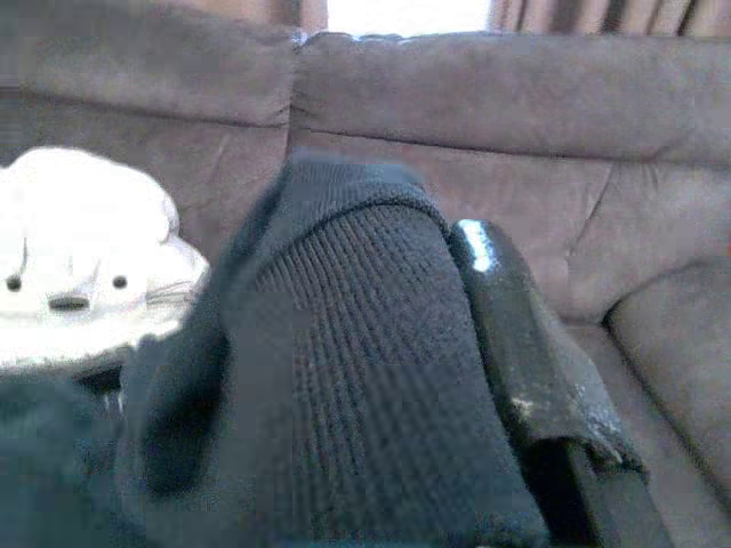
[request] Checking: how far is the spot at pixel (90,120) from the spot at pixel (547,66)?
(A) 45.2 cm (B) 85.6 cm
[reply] B
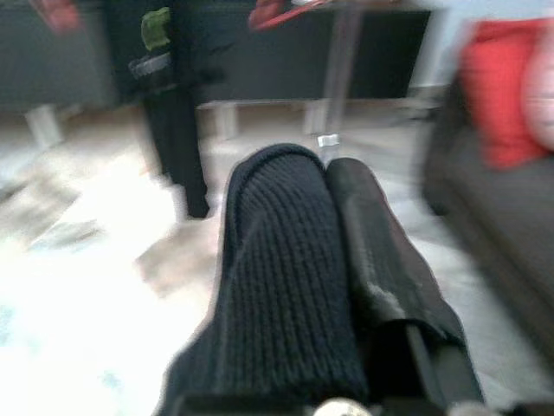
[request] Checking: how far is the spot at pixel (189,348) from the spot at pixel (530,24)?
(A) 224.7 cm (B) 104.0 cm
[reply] B
